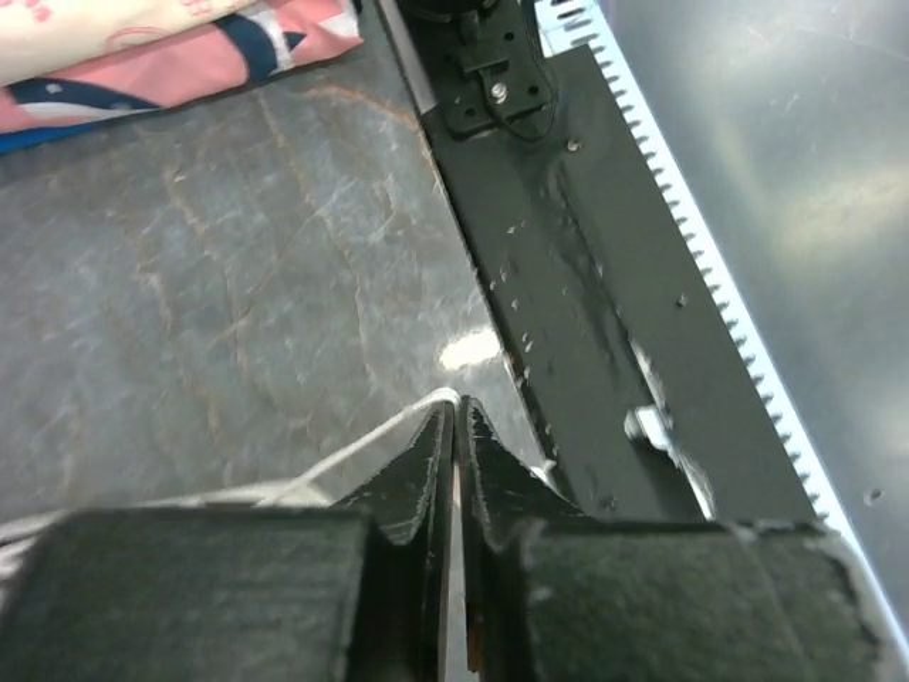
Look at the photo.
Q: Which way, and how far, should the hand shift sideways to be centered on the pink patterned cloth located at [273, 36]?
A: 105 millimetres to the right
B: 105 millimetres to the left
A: B
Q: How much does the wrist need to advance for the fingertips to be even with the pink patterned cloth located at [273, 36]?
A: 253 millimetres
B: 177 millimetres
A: A
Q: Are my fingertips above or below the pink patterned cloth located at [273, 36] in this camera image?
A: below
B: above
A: A
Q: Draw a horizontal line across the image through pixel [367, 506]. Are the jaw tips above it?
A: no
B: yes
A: B
